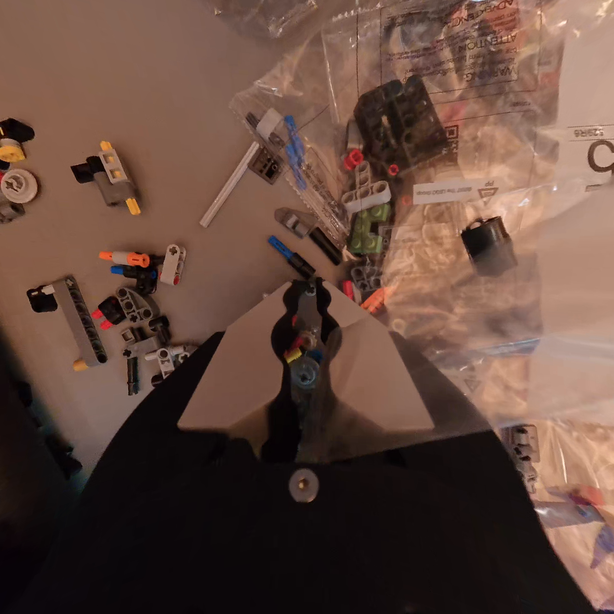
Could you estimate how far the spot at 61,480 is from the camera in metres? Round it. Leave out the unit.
0.16
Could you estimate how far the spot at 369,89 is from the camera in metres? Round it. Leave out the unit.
0.13
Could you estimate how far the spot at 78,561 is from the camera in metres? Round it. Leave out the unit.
0.04
